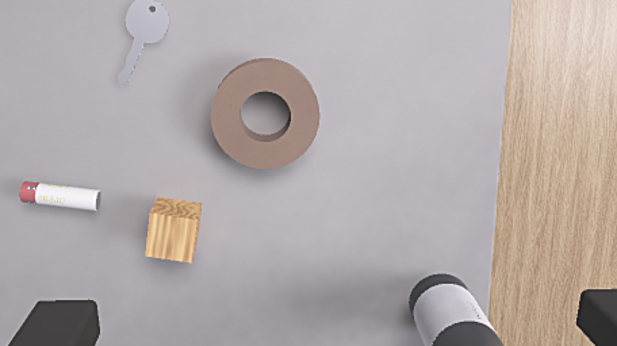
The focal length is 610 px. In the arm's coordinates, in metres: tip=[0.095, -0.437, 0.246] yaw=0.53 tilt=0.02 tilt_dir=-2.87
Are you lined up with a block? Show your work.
Block: pixel (173, 230)
Where the gripper would land: (294, 102)
Gap right in the image ~ -0.078 m
Gap up in the image ~ -0.078 m
Image right, in the arm's axes = (cos(yaw), sin(yaw)) = (cos(0.53), sin(0.53)) = (0.863, 0.506)
Image up, in the arm's axes = (-sin(yaw), cos(yaw)) = (-0.506, 0.863)
Move = gap right * image right + gap up * image up = -0.078 * (0.863, 0.506) + (-0.078) * (-0.506, 0.863) = (-0.028, -0.107) m
New position = tip + move = (0.095, -0.437) + (-0.028, -0.107) = (0.067, -0.544) m
Length of the move = sqrt((-0.028)**2 + (-0.107)**2) = 0.111 m
Lined up (within 0.02 m)? 0.111 >= 0.02, so no
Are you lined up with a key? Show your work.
Key: pixel (144, 30)
Where the gripper would land: (294, 102)
Gap right in the image ~ -0.091 m
Gap up in the image ~ 0.044 m
Image right, in the arm's axes = (cos(yaw), sin(yaw)) = (cos(0.53), sin(0.53)) = (0.863, 0.506)
Image up, in the arm's axes = (-sin(yaw), cos(yaw)) = (-0.506, 0.863)
Move = gap right * image right + gap up * image up = -0.091 * (0.863, 0.506) + 0.044 * (-0.506, 0.863) = (-0.101, -0.008) m
New position = tip + move = (0.095, -0.437) + (-0.101, -0.008) = (-0.006, -0.445) m
Length of the move = sqrt((-0.101)**2 + (-0.008)**2) = 0.101 m
Lined up (within 0.02 m)? 0.101 >= 0.02, so no
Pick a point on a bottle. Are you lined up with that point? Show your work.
Bottle: pixel (463, 345)
Where the gripper would land: (294, 102)
Gap right in the image ~ 0.095 m
Gap up in the image ~ -0.132 m
Image right, in the arm's axes = (cos(yaw), sin(yaw)) = (cos(0.53), sin(0.53)) = (0.863, 0.506)
Image up, in the arm's axes = (-sin(yaw), cos(yaw)) = (-0.506, 0.863)
Move = gap right * image right + gap up * image up = 0.095 * (0.863, 0.506) + (-0.132) * (-0.506, 0.863) = (0.149, -0.066) m
New position = tip + move = (0.095, -0.437) + (0.149, -0.066) = (0.244, -0.503) m
Length of the move = sqrt(0.149**2 + (-0.066)**2) = 0.163 m
Lined up (within 0.02 m)? 0.163 >= 0.02, so no
